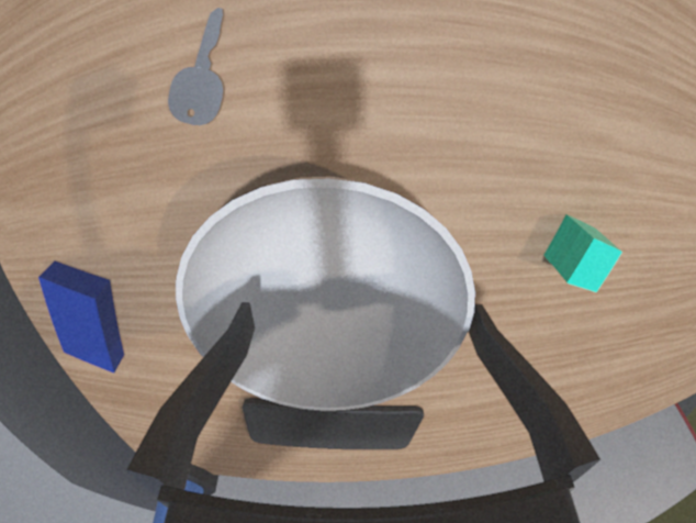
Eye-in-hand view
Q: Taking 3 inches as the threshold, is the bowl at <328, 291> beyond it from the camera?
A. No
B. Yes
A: B
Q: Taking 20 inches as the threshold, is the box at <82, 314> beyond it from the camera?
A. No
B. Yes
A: A
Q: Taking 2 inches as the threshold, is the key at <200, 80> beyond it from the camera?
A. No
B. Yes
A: B
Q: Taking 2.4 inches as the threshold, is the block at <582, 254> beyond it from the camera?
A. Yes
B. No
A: A
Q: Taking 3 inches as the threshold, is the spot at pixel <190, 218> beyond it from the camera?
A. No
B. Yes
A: B
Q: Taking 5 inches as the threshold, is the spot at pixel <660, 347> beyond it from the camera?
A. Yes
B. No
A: A
